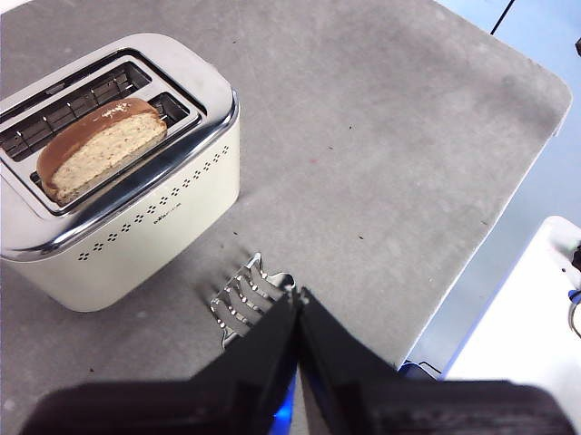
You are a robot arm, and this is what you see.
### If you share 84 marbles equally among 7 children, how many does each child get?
Each child gets 12 marbles.

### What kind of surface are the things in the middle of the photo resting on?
A grey tabletop

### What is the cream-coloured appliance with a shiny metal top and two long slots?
Toaster

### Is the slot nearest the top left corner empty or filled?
Empty

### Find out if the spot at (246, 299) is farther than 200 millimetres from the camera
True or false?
true

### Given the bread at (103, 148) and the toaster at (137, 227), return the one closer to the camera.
the bread

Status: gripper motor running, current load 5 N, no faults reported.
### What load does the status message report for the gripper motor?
The gripper motor's load is reported as 5 N.

